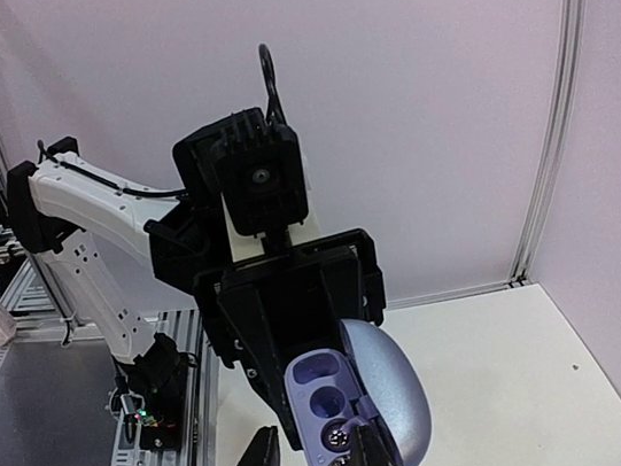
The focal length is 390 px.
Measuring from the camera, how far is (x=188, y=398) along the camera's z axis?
1.970 feet

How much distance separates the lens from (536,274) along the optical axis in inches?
31.14

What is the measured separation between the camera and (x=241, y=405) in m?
0.59

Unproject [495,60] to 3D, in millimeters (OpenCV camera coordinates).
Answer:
(315, -296, 574)

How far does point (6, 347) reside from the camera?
26.86 inches

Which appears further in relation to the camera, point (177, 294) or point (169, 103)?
point (177, 294)

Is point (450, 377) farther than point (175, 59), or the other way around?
point (450, 377)

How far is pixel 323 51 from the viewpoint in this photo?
54.3cm

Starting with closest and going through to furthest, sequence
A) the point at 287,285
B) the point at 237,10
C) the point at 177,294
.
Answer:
the point at 287,285 < the point at 237,10 < the point at 177,294

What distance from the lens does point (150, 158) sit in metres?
0.60

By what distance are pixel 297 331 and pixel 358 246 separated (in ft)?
0.19

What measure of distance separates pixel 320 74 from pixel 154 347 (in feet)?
1.55

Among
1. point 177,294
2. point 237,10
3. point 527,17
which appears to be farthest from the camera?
point 177,294

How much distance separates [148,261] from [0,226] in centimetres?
120.0

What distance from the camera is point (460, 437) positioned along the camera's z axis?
1.678ft

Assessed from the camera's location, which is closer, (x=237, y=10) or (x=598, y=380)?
(x=237, y=10)

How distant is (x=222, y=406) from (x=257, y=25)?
0.59 metres

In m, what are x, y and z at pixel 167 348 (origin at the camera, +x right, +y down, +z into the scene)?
(-0.210, 0.168, 0.531)

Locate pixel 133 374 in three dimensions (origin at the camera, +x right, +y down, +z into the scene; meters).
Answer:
(-0.253, 0.201, 0.496)

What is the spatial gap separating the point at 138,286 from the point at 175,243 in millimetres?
517

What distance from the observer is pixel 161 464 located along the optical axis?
494mm

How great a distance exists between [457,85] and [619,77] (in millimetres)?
287

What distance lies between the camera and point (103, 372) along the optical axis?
64.3cm
